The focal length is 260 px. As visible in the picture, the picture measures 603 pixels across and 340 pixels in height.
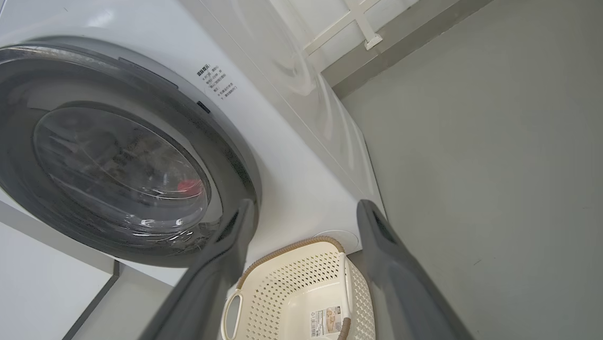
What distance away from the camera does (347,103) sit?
1.19m

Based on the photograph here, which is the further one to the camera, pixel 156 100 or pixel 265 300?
pixel 265 300

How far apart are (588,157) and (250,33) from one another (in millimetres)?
634

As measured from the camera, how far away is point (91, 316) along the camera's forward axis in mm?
1583

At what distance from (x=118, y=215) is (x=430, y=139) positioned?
806mm

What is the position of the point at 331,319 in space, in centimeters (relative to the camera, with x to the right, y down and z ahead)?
(6.6, 33.6, 56.5)

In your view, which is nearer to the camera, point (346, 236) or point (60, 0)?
point (60, 0)

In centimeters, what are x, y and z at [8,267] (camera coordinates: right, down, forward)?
(-174.0, 57.0, 139.1)

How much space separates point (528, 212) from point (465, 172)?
15.4 centimetres

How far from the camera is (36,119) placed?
0.38 meters

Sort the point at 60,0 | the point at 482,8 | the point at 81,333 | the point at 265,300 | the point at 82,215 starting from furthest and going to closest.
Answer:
the point at 81,333, the point at 482,8, the point at 265,300, the point at 82,215, the point at 60,0

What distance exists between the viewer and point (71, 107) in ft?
1.22

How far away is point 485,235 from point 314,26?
3.726 ft

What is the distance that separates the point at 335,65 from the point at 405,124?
0.67 meters

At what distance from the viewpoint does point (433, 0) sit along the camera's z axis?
1.12 meters

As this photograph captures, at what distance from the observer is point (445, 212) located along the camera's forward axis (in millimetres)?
566

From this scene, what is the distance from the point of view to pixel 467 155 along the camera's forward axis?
0.62 meters

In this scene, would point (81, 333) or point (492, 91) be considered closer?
point (492, 91)

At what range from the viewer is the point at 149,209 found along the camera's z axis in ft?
1.94

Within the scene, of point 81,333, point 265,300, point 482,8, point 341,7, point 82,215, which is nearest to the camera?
point 82,215

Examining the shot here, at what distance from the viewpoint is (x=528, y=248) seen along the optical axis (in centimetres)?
43.0

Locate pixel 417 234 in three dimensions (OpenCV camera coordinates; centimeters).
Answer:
(25.6, 14.4, 57.3)

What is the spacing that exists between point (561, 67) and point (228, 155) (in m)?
0.79
